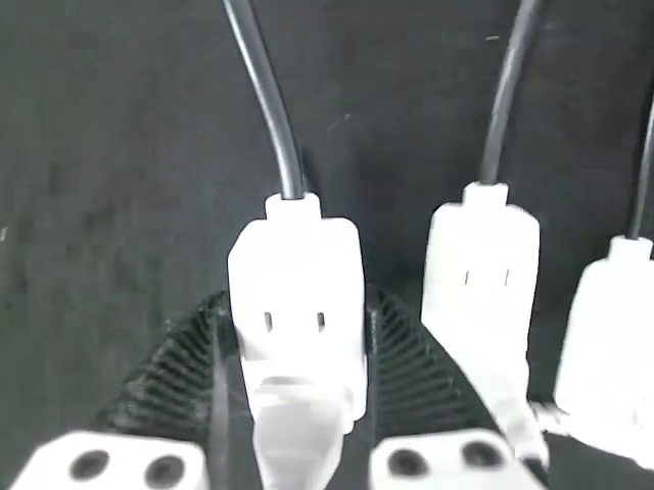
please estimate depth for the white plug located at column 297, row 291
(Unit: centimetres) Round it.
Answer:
11 cm.
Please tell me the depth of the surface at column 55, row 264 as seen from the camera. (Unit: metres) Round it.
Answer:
0.16 m.
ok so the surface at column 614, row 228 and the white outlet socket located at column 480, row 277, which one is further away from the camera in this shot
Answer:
The surface at column 614, row 228.
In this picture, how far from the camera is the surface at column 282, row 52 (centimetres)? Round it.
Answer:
13 cm.
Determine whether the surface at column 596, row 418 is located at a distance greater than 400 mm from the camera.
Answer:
Nope.
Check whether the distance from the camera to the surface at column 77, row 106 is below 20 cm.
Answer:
Yep.
